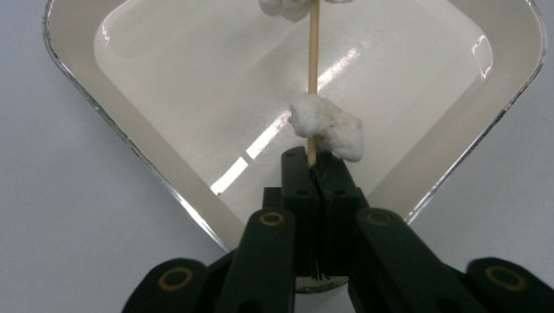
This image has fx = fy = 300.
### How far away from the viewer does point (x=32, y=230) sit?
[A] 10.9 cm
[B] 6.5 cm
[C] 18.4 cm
A

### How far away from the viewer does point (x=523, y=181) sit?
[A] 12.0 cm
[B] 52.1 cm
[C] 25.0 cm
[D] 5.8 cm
A

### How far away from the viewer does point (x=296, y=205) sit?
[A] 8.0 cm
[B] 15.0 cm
A

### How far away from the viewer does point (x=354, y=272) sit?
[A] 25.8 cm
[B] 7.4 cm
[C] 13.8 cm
B

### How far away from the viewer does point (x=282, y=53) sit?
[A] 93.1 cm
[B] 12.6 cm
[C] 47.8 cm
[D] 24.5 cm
B

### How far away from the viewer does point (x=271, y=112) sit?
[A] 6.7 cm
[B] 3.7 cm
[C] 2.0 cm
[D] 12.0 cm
D

